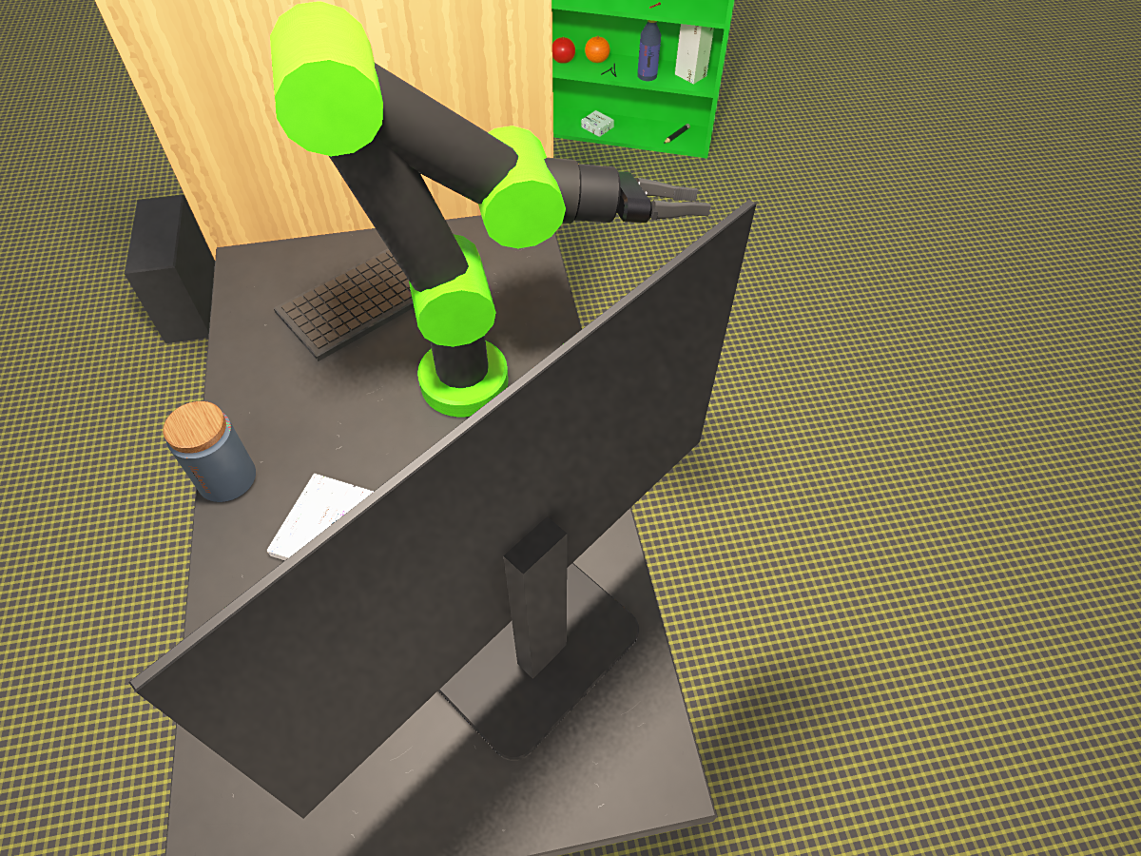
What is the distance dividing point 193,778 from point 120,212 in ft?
7.196

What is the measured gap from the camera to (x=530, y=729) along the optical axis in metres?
0.889

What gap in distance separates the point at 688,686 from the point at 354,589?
1257 mm

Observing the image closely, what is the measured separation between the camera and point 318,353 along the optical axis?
3.934 ft

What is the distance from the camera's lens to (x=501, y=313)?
4.160 feet

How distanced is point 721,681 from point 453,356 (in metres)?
0.978

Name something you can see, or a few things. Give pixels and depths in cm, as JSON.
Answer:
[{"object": "monitor", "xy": [467, 556], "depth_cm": 66.1}, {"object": "keyboard", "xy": [348, 305], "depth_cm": 125.2}]

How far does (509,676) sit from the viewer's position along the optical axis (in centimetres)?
92.4

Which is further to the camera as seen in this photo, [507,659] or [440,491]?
[507,659]

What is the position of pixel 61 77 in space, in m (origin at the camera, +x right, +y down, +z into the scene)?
(-1.849, -1.273, 2.955)

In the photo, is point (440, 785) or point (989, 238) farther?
point (989, 238)

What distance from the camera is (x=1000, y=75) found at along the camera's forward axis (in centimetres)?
300.5

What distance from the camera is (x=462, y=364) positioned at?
3.596 ft

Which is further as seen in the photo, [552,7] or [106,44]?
[106,44]

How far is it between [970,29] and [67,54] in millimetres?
3462

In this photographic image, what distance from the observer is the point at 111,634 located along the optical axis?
1.727m

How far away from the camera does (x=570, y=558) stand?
2.818 ft

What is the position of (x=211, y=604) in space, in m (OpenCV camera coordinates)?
(-0.434, 0.213, 0.983)
